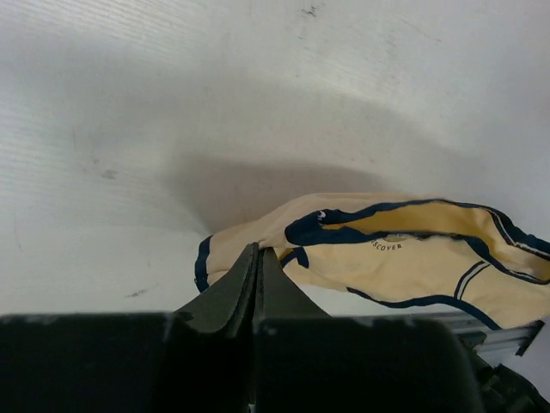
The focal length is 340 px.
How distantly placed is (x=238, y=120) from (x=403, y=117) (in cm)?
17.0

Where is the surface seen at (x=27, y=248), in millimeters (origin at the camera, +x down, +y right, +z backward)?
(26, -170, -231)

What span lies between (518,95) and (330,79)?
266mm

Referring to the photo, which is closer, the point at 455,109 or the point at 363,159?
the point at 363,159

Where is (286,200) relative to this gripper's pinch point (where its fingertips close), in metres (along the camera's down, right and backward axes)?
(-0.026, 0.017, -0.160)

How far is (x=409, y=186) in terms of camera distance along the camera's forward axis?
1.220 ft

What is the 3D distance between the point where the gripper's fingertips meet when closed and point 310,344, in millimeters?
119

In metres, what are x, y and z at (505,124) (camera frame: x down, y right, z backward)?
(-0.103, 0.279, -0.401)

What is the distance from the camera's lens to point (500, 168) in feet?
1.42

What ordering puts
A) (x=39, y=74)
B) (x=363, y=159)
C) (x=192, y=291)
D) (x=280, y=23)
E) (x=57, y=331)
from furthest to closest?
(x=363, y=159) > (x=192, y=291) > (x=280, y=23) > (x=39, y=74) > (x=57, y=331)

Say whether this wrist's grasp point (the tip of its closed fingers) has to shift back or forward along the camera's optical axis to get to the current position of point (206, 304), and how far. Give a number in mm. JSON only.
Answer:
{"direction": "back", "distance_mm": 67}

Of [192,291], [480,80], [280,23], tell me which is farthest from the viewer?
[480,80]

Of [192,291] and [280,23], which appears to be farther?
[192,291]

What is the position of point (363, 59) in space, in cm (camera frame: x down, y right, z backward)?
(-12.7, 7.7, -28.3)

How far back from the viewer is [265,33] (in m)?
0.24

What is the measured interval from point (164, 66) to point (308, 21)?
0.11 m

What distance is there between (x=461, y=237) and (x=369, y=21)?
186mm

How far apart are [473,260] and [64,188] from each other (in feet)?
1.01

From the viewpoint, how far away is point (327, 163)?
0.31m

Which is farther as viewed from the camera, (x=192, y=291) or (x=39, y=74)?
(x=192, y=291)

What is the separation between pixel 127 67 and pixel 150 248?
5.28 inches

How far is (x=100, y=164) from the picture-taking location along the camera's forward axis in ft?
0.75

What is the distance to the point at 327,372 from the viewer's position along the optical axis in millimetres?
30

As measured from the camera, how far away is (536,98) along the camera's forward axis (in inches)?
15.98

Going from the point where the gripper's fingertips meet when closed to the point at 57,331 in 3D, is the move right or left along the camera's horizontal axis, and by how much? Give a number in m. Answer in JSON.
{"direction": "left", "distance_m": 0.016}

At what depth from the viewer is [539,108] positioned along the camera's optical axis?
0.42 meters

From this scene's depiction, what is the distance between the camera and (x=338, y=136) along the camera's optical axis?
304 millimetres
